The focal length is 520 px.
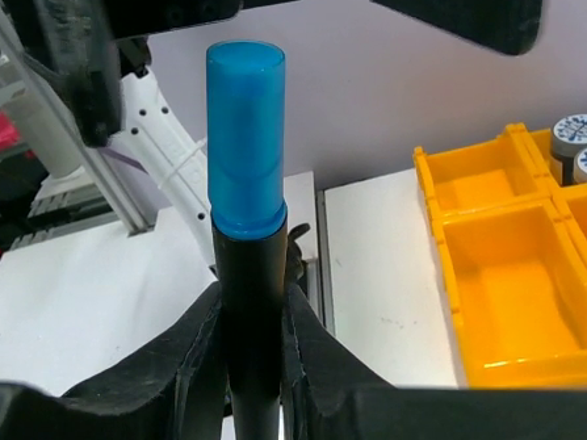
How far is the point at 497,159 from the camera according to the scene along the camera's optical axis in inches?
27.04

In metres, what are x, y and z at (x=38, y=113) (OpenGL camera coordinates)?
(-0.509, 0.212, -1.009)

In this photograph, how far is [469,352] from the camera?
453 millimetres

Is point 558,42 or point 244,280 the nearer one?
point 244,280

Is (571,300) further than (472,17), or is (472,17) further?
(571,300)

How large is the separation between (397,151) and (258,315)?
706 mm

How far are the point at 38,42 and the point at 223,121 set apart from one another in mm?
63

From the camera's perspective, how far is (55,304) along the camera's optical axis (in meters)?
0.777

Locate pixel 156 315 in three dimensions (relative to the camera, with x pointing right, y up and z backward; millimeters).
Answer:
(-185, -130, -691)

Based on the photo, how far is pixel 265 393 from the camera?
0.448ft

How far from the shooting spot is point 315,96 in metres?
0.740

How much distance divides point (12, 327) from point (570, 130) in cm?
81.4

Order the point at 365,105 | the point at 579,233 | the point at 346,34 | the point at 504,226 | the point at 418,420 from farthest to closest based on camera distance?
1. the point at 365,105
2. the point at 346,34
3. the point at 504,226
4. the point at 579,233
5. the point at 418,420

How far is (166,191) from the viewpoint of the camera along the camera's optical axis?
1.621ft

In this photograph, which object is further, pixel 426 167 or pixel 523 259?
pixel 426 167

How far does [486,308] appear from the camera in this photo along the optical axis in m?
0.547

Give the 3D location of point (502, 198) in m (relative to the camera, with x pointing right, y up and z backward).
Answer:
(0.262, 0.026, -0.656)

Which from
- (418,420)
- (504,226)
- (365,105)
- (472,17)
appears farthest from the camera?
(365,105)

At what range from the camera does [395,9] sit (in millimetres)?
128

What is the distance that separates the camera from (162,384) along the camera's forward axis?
3.02 inches

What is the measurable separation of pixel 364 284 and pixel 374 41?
0.321 metres

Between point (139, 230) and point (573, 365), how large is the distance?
65.3 centimetres

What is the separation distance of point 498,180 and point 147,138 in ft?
1.480
